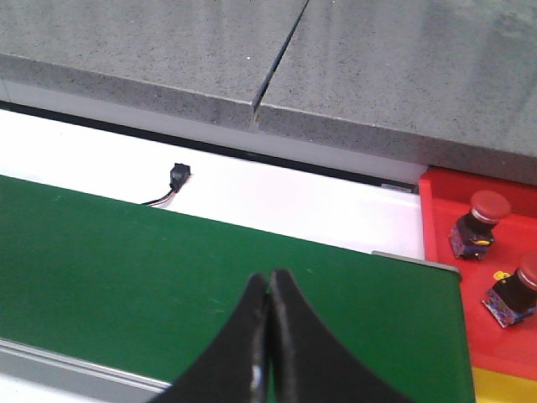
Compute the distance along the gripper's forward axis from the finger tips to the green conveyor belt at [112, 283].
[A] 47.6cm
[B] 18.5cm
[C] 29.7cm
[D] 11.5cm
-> B
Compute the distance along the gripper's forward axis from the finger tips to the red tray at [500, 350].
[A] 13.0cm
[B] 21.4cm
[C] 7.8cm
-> B
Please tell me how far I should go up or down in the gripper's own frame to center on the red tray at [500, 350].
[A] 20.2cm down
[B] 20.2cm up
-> A
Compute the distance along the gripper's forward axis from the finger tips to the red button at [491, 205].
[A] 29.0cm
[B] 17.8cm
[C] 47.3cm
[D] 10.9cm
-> A
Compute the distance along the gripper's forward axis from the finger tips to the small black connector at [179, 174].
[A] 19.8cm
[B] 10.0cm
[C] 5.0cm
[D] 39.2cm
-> D
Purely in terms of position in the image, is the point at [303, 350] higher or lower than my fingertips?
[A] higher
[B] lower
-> B
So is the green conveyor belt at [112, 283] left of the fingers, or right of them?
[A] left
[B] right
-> A
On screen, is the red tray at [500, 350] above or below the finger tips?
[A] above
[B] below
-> B
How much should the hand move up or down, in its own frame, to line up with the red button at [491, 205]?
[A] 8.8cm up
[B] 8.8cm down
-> B
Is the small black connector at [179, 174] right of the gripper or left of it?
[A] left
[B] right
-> A
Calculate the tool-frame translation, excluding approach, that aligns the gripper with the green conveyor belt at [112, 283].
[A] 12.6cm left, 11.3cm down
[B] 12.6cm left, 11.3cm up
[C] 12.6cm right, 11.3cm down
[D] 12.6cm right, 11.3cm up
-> A
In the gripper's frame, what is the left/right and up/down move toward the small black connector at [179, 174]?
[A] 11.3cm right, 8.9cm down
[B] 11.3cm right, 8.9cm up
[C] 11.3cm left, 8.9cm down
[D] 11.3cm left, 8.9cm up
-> C
